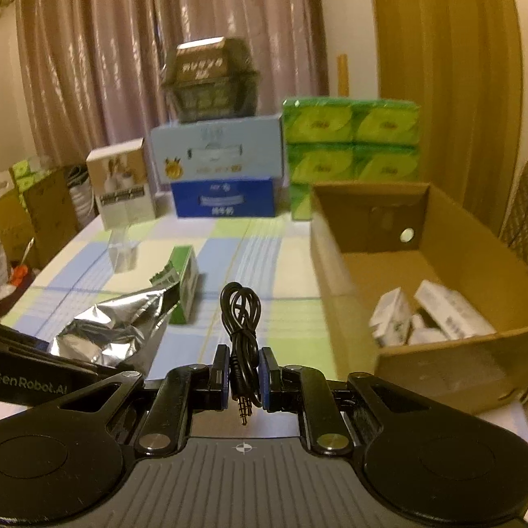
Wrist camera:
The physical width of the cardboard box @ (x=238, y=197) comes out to 8.0 centimetres.
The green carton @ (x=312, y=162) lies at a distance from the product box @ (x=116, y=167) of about 41.4 centimetres.
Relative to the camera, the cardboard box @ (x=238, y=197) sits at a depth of 62.3 centimetres.
